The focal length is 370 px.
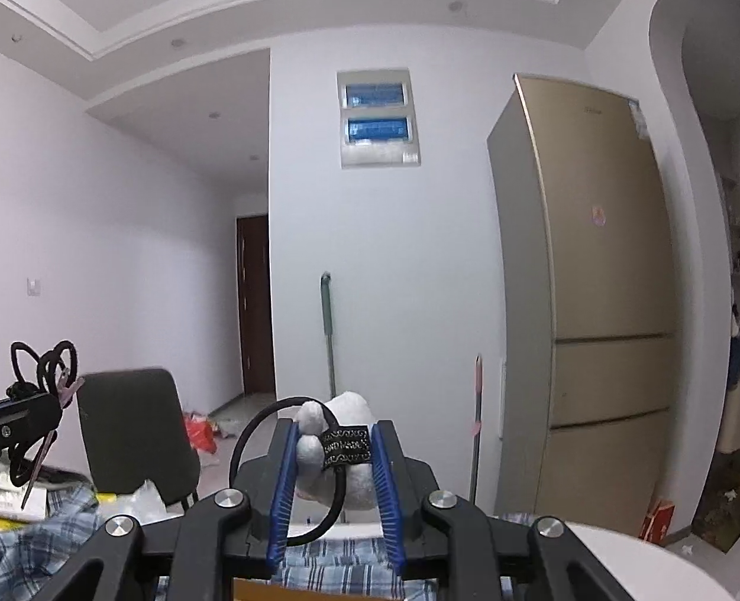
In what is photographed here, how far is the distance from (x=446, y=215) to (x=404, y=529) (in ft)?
4.743

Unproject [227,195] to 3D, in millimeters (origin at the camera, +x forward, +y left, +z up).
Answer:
(3918, 1634, 1263)

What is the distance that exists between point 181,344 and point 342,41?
8.623 feet

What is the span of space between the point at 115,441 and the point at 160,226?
2204mm

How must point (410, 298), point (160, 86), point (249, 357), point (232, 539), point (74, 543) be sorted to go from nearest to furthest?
point (232, 539) → point (74, 543) → point (410, 298) → point (160, 86) → point (249, 357)

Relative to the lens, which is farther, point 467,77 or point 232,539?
point 467,77

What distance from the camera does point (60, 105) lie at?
4.248ft

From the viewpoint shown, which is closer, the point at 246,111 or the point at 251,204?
the point at 246,111

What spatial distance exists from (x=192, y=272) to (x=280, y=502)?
3438mm

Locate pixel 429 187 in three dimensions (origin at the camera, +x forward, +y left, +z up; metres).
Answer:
(1.430, -0.247, 0.463)

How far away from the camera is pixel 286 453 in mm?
93

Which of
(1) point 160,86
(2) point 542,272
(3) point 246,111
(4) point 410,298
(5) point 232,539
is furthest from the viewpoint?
(3) point 246,111

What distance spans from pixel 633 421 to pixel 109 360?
8.823 feet

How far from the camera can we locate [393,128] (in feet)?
4.714

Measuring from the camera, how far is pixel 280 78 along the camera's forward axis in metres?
1.469

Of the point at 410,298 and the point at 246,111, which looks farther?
the point at 246,111

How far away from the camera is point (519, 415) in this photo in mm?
1197

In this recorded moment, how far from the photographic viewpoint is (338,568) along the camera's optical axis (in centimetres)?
36.0

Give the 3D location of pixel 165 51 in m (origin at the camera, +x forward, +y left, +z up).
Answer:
(1.360, 1.014, 1.370)

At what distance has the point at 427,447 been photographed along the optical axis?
1.394 m

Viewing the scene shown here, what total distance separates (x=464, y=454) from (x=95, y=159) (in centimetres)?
267.5

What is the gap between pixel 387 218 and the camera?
1.436 metres

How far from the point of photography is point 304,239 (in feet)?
4.755
